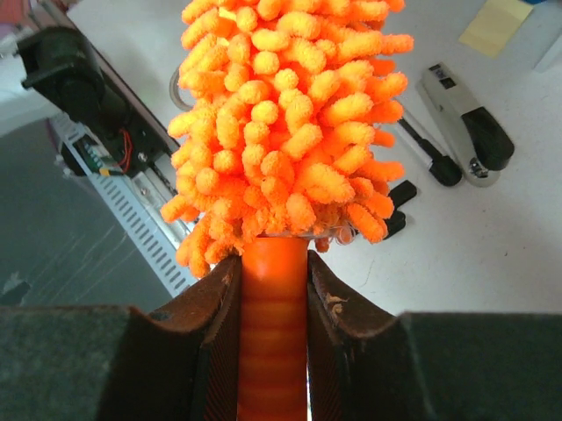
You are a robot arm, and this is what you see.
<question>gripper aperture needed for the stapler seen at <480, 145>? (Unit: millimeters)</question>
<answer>53mm</answer>
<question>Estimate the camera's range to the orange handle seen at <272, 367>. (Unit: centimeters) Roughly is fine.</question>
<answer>11cm</answer>
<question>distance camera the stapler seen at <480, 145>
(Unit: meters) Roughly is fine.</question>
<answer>0.35m</answer>
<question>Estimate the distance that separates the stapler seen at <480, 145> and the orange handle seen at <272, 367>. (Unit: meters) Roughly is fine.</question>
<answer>0.34m</answer>
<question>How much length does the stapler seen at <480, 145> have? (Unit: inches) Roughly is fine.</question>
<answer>6in</answer>
